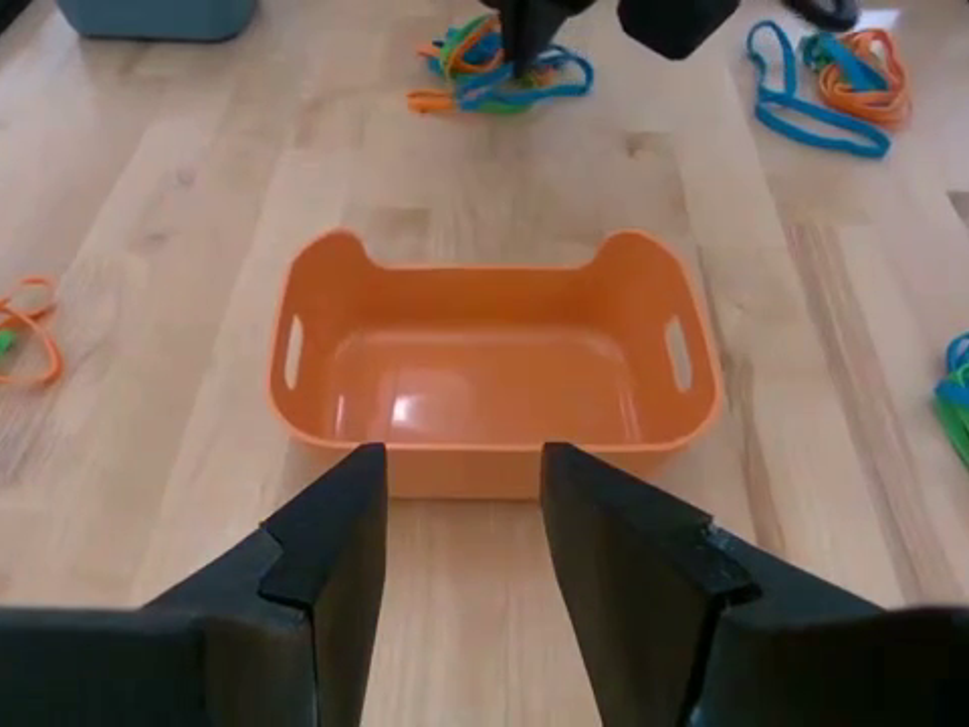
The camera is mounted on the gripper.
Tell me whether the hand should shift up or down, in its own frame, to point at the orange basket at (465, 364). Down.
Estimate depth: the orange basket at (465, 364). Approximately 0.293 meters.
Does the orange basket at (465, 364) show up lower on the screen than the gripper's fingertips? No.
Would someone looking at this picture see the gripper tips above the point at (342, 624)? Yes.
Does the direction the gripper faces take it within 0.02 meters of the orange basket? No.
